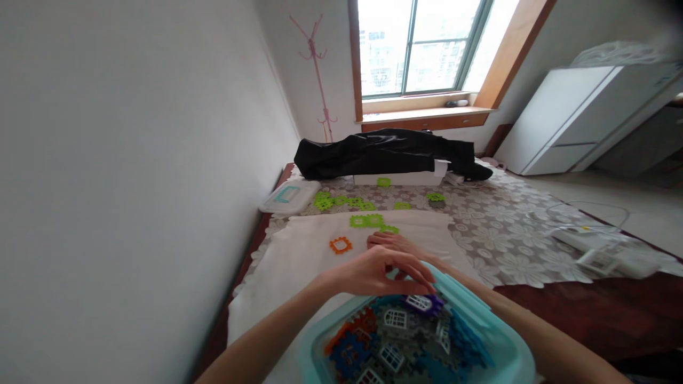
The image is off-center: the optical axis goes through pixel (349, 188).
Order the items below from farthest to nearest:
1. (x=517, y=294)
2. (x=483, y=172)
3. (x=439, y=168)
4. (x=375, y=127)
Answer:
1. (x=375, y=127)
2. (x=483, y=172)
3. (x=439, y=168)
4. (x=517, y=294)

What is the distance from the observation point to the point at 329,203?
0.621 m

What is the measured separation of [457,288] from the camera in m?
0.264

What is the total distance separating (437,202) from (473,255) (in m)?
0.232

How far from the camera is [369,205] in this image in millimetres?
603

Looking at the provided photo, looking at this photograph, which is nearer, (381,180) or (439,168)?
(439,168)

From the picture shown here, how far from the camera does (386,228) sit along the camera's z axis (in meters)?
0.508

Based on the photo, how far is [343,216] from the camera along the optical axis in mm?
539

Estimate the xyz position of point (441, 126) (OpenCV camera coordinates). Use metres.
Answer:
(1.056, -0.951, 1.944)

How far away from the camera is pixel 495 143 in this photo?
2286mm

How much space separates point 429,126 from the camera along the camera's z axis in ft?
6.378

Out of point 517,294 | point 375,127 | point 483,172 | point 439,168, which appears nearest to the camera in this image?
point 517,294

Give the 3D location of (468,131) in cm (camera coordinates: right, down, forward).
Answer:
(133.9, -85.9, 190.9)

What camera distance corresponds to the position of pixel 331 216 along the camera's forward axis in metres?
0.543

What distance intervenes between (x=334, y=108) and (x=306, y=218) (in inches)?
55.85

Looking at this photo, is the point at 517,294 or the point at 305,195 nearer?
the point at 517,294

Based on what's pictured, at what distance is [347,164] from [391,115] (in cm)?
181.5

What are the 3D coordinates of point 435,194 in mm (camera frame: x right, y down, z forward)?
(317, 29, 629)

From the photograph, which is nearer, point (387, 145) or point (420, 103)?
point (387, 145)

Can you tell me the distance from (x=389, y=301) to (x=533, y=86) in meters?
2.984

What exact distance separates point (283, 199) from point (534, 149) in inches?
103.35

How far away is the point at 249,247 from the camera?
0.496 metres

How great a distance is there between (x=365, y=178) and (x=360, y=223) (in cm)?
26.9
